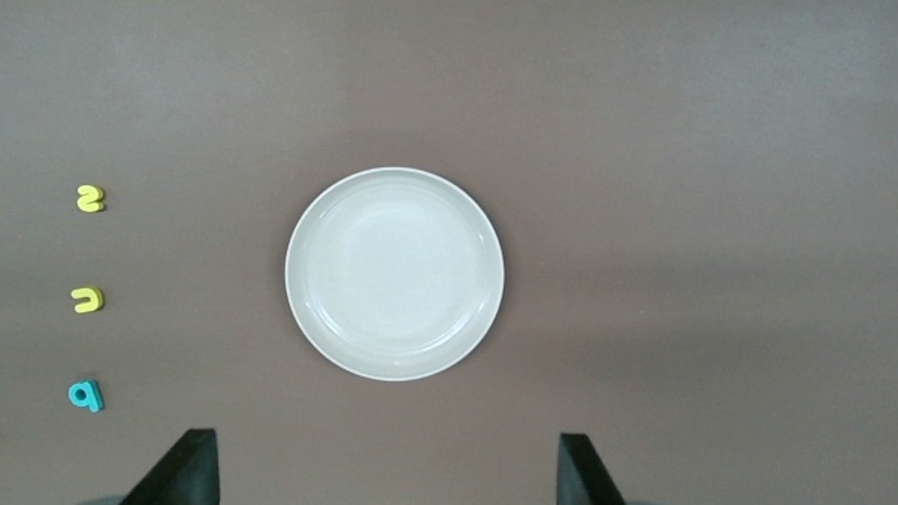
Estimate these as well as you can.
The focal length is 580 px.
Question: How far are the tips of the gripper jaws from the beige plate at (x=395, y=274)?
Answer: The fingertips are 38.1 centimeters from the beige plate.

